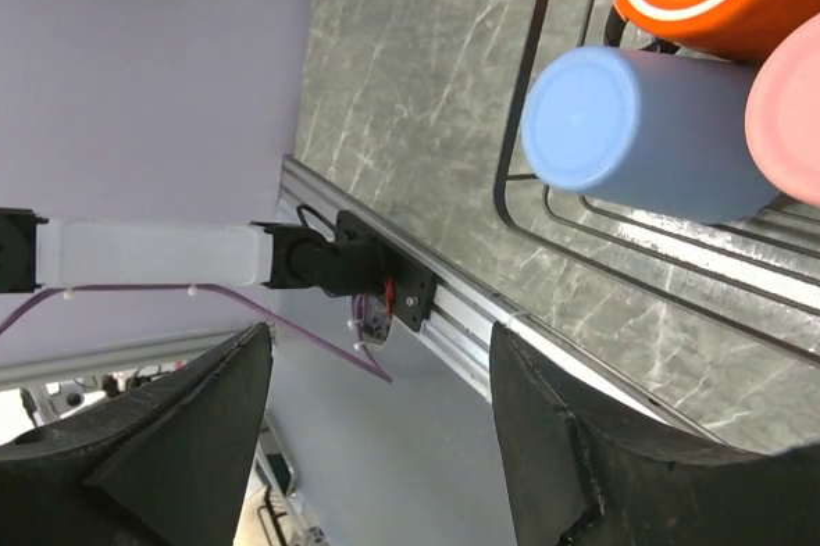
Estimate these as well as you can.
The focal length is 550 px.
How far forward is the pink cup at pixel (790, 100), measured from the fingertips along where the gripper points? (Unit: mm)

65 mm

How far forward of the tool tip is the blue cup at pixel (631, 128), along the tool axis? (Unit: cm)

9.6 cm

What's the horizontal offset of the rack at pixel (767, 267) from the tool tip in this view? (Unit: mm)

Right 218 mm

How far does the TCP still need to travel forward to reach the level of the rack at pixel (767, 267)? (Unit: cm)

12.1 cm

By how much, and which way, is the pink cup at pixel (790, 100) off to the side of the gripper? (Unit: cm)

Right 12.6 cm

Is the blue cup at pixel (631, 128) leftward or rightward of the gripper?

Right

